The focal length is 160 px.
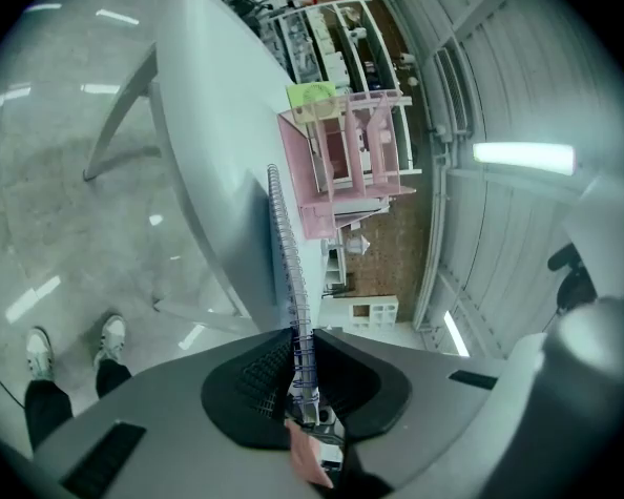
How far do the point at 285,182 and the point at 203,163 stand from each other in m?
0.206

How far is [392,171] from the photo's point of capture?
1.102ft

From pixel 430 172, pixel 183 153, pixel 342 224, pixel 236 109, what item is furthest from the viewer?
pixel 430 172

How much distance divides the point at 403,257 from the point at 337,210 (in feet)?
10.601

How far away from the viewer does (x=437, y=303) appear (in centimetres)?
310.9

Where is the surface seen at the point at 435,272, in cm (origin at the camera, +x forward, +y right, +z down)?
(271.9, 243.9, 44.7)

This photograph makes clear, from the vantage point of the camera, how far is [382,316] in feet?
11.843

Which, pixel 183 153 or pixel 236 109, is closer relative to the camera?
pixel 183 153

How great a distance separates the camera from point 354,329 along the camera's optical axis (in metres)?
3.949

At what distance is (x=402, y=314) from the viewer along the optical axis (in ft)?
12.583

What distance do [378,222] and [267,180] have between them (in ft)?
9.872

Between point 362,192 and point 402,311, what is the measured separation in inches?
177.32

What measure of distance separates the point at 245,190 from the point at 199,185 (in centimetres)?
6.4

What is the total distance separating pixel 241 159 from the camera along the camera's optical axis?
17.7 cm

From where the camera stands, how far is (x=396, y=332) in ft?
12.134

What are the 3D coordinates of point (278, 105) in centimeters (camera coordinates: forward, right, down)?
(31.0, -7.6, -35.9)

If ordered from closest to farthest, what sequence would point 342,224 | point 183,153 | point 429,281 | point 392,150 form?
point 183,153, point 392,150, point 342,224, point 429,281

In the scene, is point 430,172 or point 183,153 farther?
point 430,172

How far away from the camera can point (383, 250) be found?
3145mm

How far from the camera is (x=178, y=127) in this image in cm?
9.6

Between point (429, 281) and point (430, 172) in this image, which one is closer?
point (430, 172)

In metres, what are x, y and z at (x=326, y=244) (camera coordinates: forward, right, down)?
(0.645, 0.058, -0.021)

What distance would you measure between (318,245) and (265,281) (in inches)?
15.81
